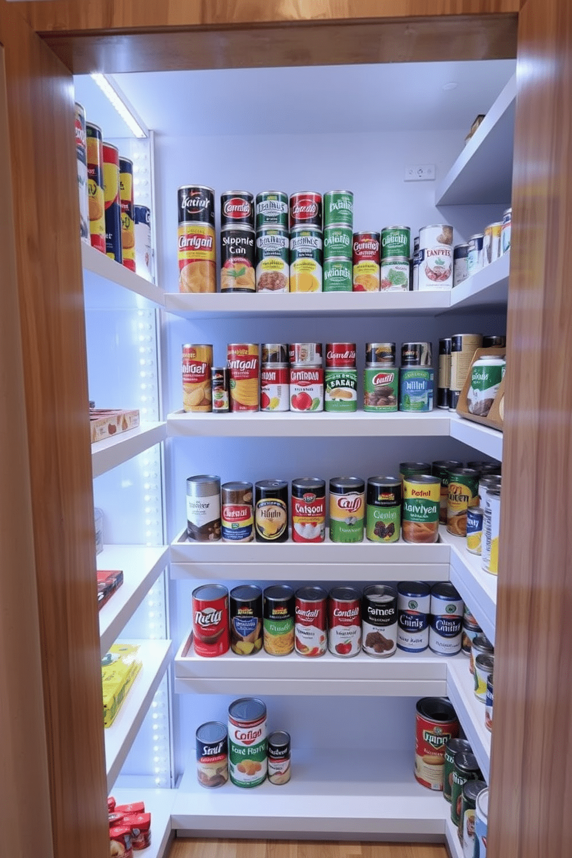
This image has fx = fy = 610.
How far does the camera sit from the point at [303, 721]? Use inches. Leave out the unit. 42.1
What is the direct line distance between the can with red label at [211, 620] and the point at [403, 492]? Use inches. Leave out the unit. 13.5
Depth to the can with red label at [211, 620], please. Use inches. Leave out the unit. 35.8
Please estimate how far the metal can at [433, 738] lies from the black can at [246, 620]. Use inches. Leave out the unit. 14.2
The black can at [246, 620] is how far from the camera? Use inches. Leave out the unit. 36.1
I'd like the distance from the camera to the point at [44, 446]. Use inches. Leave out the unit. 20.4
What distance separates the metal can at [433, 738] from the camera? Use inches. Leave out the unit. 38.2
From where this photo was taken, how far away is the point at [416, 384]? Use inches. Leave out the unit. 35.3
